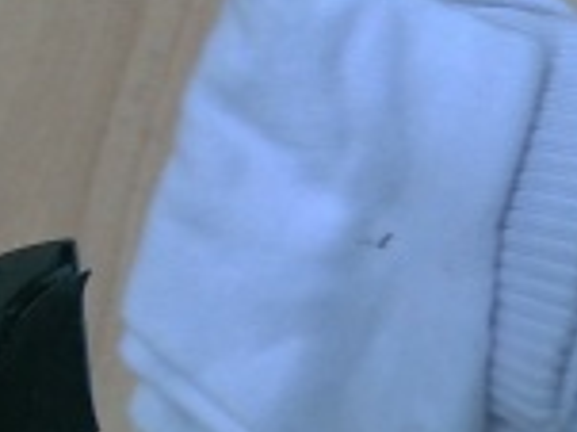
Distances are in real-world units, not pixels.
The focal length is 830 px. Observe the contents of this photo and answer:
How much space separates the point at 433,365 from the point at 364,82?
0.164 ft

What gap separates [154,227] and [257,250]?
21 millimetres

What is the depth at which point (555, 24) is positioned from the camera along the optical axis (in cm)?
14.0

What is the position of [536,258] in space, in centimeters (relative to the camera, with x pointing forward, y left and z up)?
(13.5, -4.1, -0.7)

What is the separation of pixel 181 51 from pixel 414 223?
73mm

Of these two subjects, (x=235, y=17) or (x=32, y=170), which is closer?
(x=235, y=17)

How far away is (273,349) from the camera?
0.149 metres

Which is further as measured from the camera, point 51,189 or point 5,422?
point 51,189

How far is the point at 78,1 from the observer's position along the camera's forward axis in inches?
7.67

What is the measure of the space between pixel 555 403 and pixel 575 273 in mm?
22

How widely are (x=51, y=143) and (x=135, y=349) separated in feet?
0.206

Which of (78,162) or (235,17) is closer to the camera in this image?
(235,17)

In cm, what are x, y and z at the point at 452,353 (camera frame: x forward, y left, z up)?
(14.0, -2.8, -2.4)

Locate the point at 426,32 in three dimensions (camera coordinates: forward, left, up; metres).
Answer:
(0.140, -0.023, 0.031)

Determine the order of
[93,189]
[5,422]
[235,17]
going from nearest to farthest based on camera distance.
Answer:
[5,422] < [235,17] < [93,189]

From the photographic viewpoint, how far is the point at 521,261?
0.450ft

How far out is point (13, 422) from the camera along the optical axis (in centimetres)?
7.6

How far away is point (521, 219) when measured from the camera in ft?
0.450

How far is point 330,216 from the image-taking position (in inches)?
5.83

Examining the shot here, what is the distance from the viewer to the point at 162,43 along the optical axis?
0.188 meters

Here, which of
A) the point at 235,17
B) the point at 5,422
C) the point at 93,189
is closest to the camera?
the point at 5,422

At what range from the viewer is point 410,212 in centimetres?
14.5

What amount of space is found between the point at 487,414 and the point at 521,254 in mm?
31
